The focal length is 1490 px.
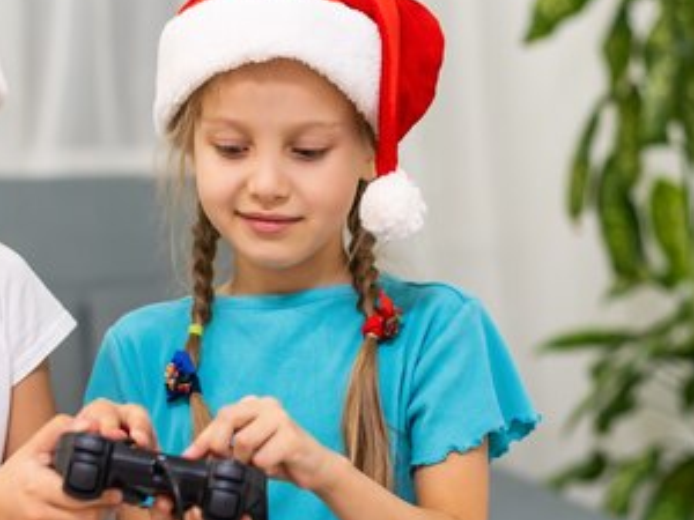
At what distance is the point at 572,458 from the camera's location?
8.70 feet

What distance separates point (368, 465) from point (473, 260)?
149cm

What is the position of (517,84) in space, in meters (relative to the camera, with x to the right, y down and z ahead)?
(0.29, -0.30, 2.60)

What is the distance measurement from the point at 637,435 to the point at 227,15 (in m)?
1.82

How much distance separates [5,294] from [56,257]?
0.73 meters

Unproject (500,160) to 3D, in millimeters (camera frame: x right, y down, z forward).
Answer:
(266, -172, 2616)

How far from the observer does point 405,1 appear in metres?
1.14

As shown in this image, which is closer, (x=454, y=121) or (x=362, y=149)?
(x=362, y=149)

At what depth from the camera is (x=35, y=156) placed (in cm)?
230

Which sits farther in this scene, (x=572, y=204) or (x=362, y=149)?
(x=572, y=204)

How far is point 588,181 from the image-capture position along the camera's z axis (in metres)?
2.42

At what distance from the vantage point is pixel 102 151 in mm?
2322

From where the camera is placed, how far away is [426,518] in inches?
40.6

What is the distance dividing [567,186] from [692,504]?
56 cm

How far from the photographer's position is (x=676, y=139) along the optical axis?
2545mm

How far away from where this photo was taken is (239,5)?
3.58 feet

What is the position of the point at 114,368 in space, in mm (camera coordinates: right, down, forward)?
(-181, 85, 1155)

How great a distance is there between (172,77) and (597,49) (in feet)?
5.30

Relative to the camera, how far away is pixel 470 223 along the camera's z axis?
101 inches

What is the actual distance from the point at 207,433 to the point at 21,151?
1.43 meters

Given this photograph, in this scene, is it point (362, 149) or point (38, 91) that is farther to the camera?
point (38, 91)
